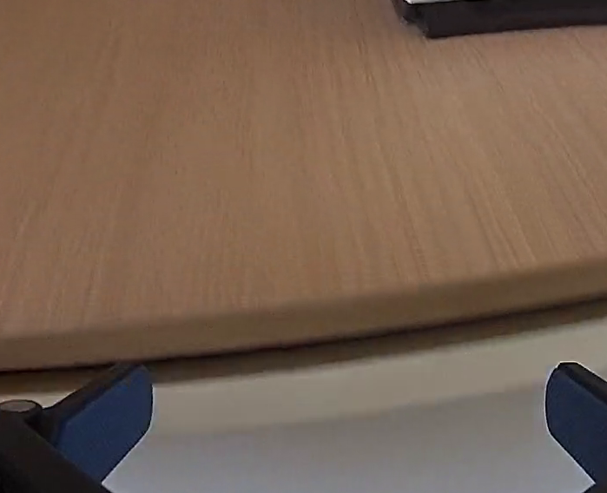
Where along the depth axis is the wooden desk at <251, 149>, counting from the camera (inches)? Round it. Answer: 9 inches
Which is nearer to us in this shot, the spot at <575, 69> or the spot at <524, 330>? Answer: the spot at <524, 330>
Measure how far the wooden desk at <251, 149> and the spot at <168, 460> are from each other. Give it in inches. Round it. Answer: 4 inches
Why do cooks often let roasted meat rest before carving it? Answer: Resting lets the juices settle back into the meat, so less runs out when it's cut.
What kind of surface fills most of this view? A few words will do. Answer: A light brown wood-grain tabletop
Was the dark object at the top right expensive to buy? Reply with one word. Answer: Unknown
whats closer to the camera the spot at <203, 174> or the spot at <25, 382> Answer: the spot at <25, 382>
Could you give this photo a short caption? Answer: Gripper fingers near a curved edge
